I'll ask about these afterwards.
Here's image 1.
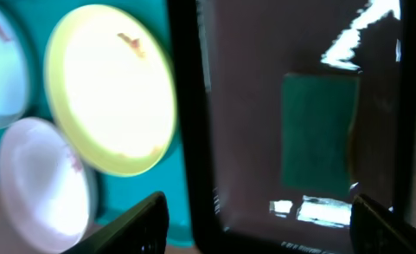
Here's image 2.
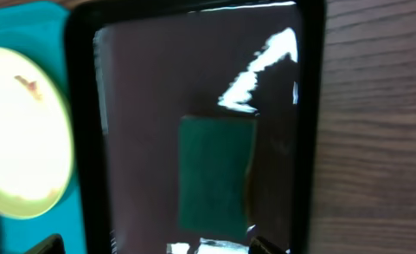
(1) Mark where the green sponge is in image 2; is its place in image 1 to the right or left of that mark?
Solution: Right
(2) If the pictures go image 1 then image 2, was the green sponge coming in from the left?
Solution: No
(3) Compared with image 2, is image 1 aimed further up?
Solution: No
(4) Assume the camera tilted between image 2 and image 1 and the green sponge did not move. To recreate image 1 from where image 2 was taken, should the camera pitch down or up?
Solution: Down
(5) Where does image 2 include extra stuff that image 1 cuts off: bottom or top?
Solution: Top
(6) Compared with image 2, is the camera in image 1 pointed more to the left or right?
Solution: Left
